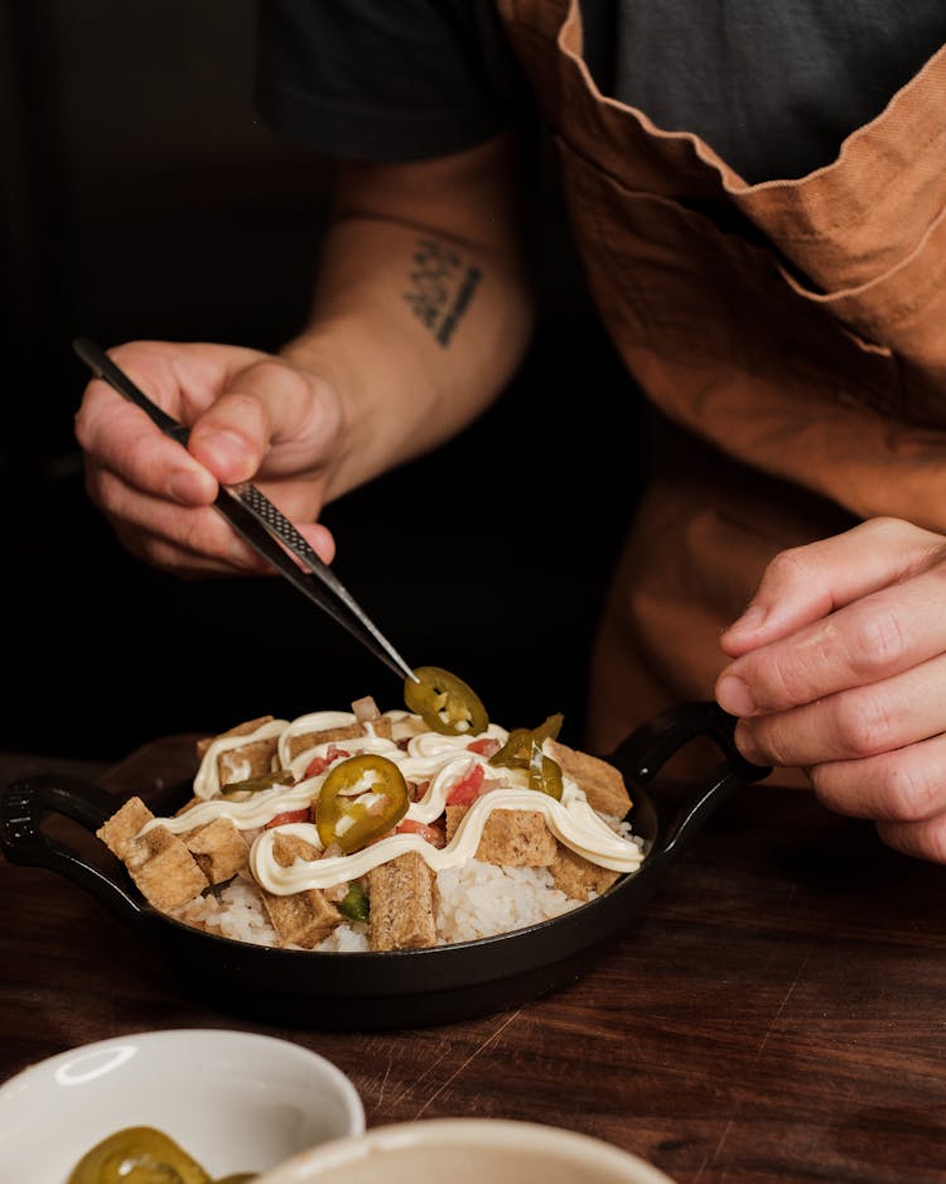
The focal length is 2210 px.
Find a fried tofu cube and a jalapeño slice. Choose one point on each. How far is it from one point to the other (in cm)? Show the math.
Fried tofu cube: at (302, 905), depth ≈ 63.7 cm
Jalapeño slice: at (360, 802), depth ≈ 65.0 cm
Difference in the image plane ≈ 3.3 cm
Depth difference = 65.0 - 63.7 = 1.3 cm
Total distance = √(difference in the image plane² + depth difference²) = √(3.3² + 1.3²) = 3.5 cm
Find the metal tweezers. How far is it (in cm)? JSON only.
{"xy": [261, 524], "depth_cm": 77.6}
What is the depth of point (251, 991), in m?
0.628
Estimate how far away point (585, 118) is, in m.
0.820
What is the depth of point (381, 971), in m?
0.608
